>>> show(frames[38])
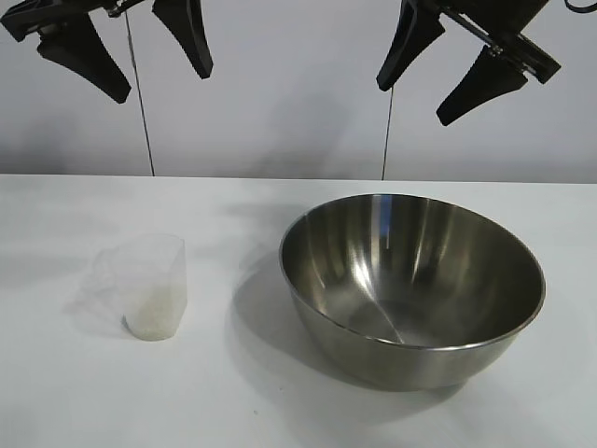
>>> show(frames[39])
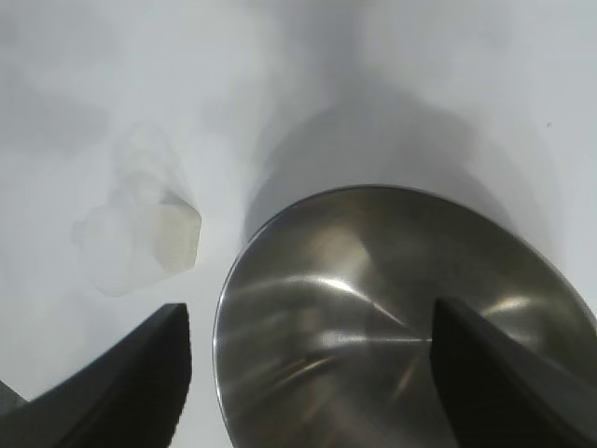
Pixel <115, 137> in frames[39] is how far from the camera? 42.5 cm.
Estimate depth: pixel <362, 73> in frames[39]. 32.8 cm.
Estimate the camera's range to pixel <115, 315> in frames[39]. 42.7 cm.
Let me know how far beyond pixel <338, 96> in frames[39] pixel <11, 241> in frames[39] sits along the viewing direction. 15.2 cm.
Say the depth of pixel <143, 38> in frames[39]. 41.1 cm.
